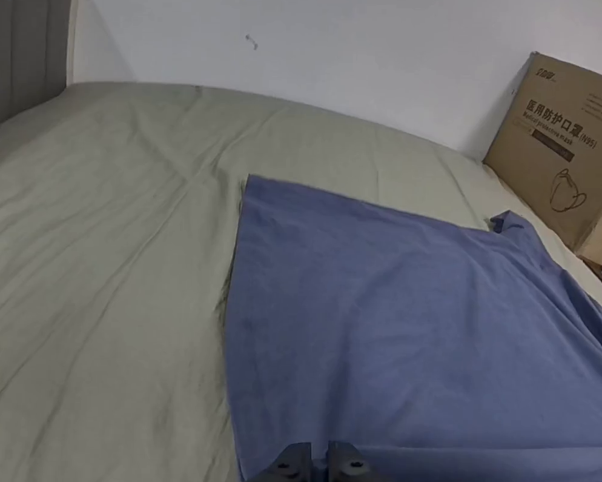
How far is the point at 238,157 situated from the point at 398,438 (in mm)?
492

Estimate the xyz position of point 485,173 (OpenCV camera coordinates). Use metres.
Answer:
(0.606, -0.246, 1.040)

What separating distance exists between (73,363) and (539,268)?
659 mm

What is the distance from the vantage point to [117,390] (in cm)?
20.7

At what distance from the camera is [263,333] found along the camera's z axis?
28.0cm

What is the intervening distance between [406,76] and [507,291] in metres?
0.895

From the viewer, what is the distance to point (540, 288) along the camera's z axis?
0.451m

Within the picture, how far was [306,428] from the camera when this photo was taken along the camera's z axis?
0.212 metres

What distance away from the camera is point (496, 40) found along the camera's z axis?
965 mm

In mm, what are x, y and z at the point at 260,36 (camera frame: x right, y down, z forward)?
(-128, -639, 962)

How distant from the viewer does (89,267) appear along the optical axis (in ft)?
0.974

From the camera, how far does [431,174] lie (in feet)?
2.621

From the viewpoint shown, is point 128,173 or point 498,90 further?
point 498,90

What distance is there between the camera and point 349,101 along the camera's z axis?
1102 millimetres

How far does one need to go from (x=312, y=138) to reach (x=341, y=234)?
0.403m

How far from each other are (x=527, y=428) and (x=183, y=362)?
1.020 feet

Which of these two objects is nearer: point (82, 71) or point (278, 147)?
point (278, 147)

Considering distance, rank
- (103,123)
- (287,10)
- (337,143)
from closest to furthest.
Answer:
(103,123), (337,143), (287,10)

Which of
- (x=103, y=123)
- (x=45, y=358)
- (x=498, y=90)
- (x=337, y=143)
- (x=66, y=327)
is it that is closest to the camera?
(x=45, y=358)

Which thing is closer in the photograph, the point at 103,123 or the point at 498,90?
the point at 103,123

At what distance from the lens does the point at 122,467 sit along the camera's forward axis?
16.5cm

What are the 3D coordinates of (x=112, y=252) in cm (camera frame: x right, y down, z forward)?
(-19.2, 0.5, 32.1)

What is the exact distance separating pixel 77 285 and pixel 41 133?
19.32 inches
